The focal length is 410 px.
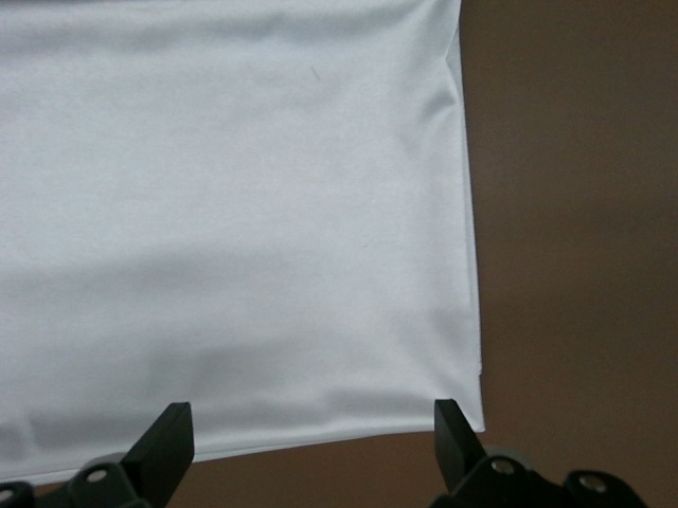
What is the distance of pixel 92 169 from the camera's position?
0.978 feet

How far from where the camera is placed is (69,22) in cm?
28.6

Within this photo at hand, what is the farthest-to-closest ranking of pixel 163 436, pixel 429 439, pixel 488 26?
pixel 429 439 > pixel 488 26 > pixel 163 436

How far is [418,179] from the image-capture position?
31.8 centimetres

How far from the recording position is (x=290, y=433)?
12.59 inches

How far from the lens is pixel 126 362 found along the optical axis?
0.310 meters

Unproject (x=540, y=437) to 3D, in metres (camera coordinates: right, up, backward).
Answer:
(0.173, -0.158, -0.353)

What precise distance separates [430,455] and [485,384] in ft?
0.250

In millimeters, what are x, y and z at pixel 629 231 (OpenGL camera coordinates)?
(244, 21, -344)

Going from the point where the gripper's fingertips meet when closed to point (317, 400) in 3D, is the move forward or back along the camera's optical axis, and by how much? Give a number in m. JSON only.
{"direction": "forward", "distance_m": 0.157}

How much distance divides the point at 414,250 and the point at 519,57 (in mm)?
175

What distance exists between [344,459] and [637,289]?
0.289 meters

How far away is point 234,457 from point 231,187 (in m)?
0.216

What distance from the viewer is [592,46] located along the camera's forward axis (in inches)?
12.90

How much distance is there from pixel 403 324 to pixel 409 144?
0.140 metres

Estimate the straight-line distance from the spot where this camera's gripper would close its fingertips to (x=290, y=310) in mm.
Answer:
159

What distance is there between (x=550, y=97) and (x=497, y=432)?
0.926 feet

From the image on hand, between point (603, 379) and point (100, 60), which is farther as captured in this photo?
point (603, 379)

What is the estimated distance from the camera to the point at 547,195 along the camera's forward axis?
0.335 meters

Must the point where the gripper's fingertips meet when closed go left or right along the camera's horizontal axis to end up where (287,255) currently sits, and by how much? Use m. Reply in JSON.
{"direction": "left", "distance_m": 0.031}

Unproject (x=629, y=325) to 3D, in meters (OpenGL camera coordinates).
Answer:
(0.250, -0.061, -0.352)

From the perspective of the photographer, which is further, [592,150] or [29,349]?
[592,150]

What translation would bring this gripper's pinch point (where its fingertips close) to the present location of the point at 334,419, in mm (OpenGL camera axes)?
(5, -69, -158)

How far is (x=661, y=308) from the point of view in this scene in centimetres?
35.3

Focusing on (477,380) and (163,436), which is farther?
(477,380)

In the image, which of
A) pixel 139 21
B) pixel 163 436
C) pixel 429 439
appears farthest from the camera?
pixel 429 439

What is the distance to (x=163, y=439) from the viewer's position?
4.89 inches
